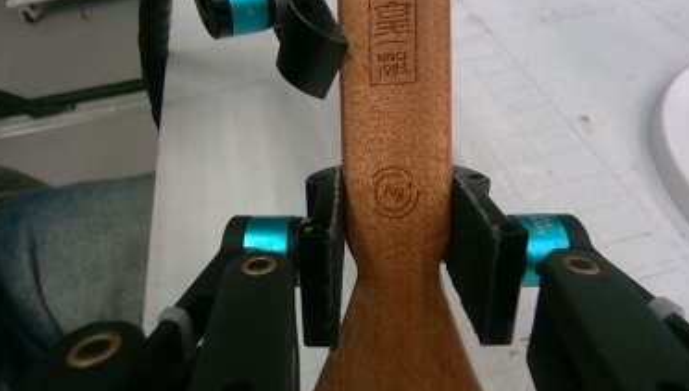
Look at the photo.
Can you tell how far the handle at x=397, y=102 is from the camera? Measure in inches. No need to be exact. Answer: Close to 3 inches.
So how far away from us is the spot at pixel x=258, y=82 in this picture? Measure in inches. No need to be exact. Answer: I'd estimate 11 inches.
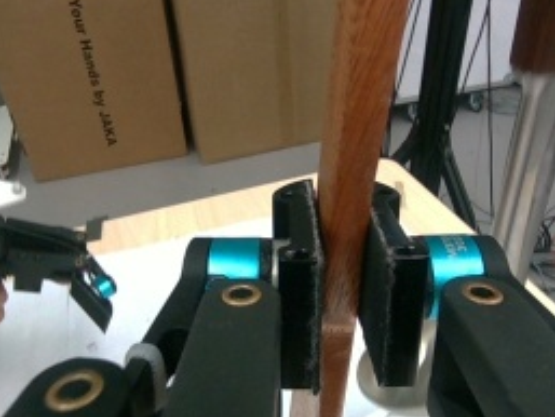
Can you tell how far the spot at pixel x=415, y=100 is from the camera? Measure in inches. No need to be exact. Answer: Close to 86 inches.
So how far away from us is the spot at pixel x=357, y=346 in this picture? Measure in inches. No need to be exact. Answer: I'd estimate 17 inches.
